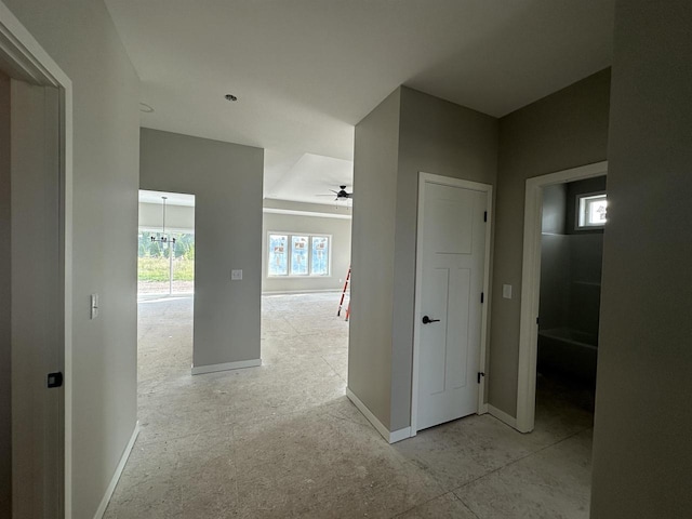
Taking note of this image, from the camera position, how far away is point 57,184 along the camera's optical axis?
108 centimetres

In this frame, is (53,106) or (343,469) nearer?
(53,106)

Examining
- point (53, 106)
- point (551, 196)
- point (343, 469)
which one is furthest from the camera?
point (551, 196)

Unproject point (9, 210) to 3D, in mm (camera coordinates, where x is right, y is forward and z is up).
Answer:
(-1315, 1067, 192)

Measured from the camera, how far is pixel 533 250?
2.29 meters

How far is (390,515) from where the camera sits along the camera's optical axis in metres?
1.54

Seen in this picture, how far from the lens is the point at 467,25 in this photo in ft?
5.08

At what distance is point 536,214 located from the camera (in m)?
2.30

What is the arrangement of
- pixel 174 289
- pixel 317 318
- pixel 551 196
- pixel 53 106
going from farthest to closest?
pixel 174 289 → pixel 317 318 → pixel 551 196 → pixel 53 106

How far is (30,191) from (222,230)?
2237mm

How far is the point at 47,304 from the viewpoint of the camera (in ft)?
3.54

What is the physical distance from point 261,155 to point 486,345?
3314mm

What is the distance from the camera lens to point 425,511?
1561 millimetres

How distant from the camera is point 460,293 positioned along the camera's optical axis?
244 centimetres

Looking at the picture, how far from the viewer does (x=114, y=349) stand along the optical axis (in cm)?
168

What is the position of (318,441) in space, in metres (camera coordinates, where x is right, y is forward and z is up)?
(-0.22, 2.13, -1.42)

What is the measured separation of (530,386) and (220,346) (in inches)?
127

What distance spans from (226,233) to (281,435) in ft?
7.35

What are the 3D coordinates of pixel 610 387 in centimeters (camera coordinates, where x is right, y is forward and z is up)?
(92, 95, -44)

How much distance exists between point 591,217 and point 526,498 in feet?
11.7

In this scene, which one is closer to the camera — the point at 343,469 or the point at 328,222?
the point at 343,469

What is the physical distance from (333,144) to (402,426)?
3020 mm

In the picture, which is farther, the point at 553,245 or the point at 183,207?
the point at 183,207
